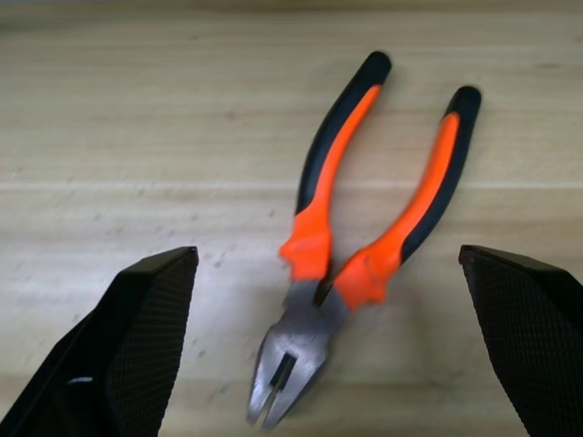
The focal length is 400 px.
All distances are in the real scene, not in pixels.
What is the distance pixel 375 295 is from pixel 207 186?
8.8 cm

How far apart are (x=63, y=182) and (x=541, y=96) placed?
0.751ft

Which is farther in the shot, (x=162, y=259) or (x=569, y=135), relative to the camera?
(x=569, y=135)

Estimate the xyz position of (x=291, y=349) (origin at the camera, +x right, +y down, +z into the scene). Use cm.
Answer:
(0.0, 4.5, 13.4)

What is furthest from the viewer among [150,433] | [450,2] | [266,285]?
[450,2]

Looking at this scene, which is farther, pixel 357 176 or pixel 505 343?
pixel 357 176

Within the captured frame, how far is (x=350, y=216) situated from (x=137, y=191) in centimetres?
9.6

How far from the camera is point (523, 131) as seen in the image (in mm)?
181

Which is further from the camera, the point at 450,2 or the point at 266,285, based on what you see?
the point at 450,2

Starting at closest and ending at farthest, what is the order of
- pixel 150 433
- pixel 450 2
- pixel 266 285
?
pixel 150 433
pixel 266 285
pixel 450 2

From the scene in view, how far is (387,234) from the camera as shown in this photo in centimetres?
15.0

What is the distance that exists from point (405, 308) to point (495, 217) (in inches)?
2.25

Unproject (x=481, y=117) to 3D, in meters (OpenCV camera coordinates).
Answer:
(0.088, -0.047, 0.183)

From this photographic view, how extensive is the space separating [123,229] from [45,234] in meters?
0.04

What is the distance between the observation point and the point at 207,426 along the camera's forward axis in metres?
0.15

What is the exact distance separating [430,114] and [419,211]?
0.189 feet

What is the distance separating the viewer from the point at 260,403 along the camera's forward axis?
0.436ft

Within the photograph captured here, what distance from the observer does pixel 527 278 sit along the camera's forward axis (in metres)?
0.07

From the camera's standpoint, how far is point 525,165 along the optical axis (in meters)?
0.18

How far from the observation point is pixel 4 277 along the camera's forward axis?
6.65 inches

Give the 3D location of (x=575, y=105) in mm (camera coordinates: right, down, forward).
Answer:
(135, -54, 186)

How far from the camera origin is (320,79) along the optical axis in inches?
7.50

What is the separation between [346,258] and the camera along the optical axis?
0.16m
